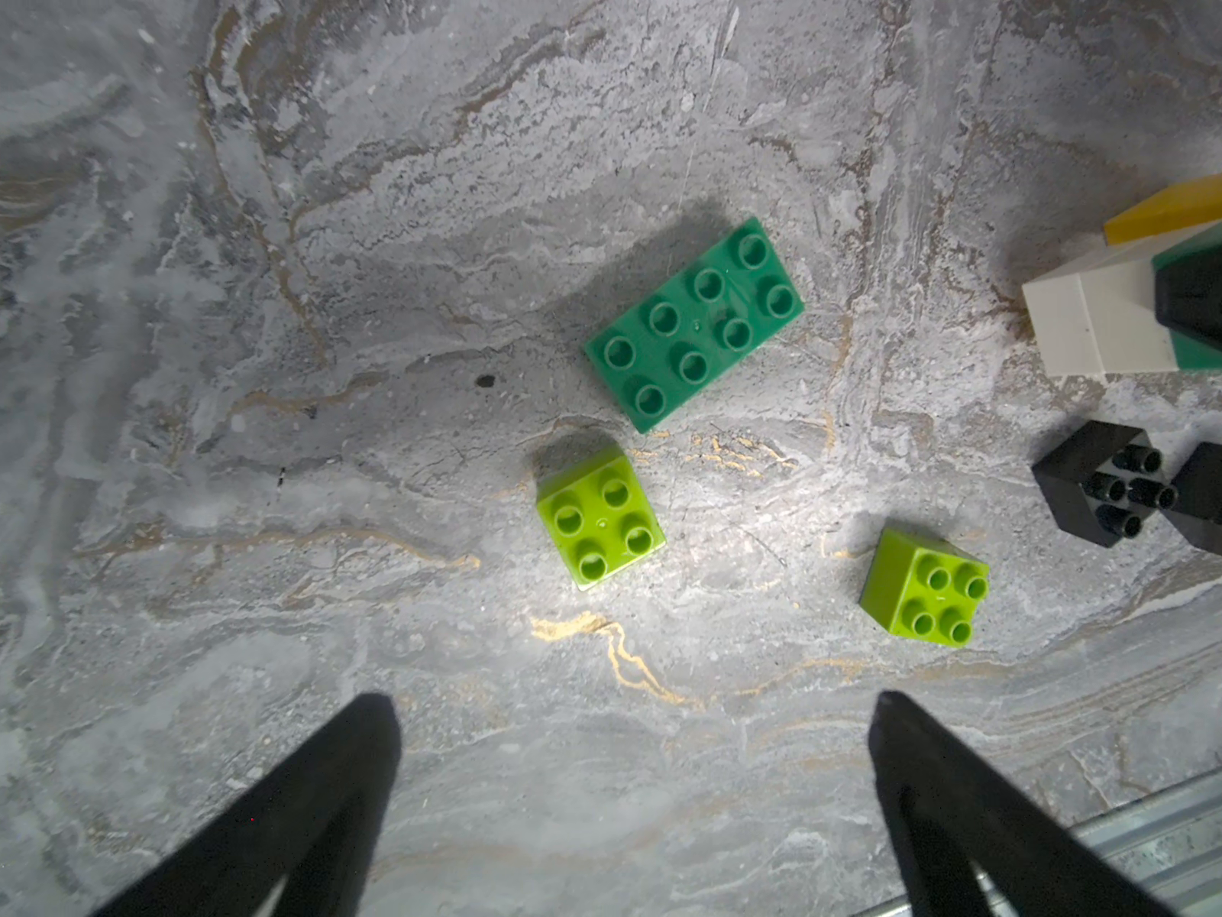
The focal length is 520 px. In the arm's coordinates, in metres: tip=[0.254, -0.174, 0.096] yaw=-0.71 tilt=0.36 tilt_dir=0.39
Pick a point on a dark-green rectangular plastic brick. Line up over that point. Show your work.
Dark-green rectangular plastic brick: pixel (729, 300)
Going straight down, the gripper lands at: (602, 586)
Offset right in the image ~ 0.039 m
Offset up in the image ~ 0.079 m
Image right, in the arm's axes = (cos(yaw), sin(yaw)) = (cos(-0.71), sin(-0.71)) = (0.758, -0.652)
Image up, in the arm's axes = (-sin(yaw), cos(yaw)) = (0.652, 0.758)
Move = offset right * image right + offset up * image up = 0.039 * (0.758, -0.652) + 0.079 * (0.652, 0.758) = (0.081, 0.034) m
New position = tip + move = (0.254, -0.174) + (0.081, 0.034) = (0.335, -0.140) m
Distance to move = sqrt(0.081**2 + 0.034**2) = 0.088 m
Lined up already (within 0.02 m)? 0.088 >= 0.02, so no
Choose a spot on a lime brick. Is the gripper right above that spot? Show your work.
Lime brick: pixel (922, 594)
Going straight down, the gripper lands at: (602, 586)
Offset right in the image ~ 0.112 m
Offset up in the image ~ -0.013 m
Image right, in the arm's axes = (cos(yaw), sin(yaw)) = (cos(-0.71), sin(-0.71)) = (0.758, -0.652)
Image up, in the arm's axes = (-sin(yaw), cos(yaw)) = (0.652, 0.758)
Move = offset right * image right + offset up * image up = 0.112 * (0.758, -0.652) + (-0.013) * (0.652, 0.758) = (0.076, -0.083) m
New position = tip + move = (0.254, -0.174) + (0.076, -0.083) = (0.330, -0.257) m
Distance to move = sqrt(0.076**2 + (-0.083)**2) = 0.113 m
Lined up (within 0.02 m)? 0.113 >= 0.02, so no
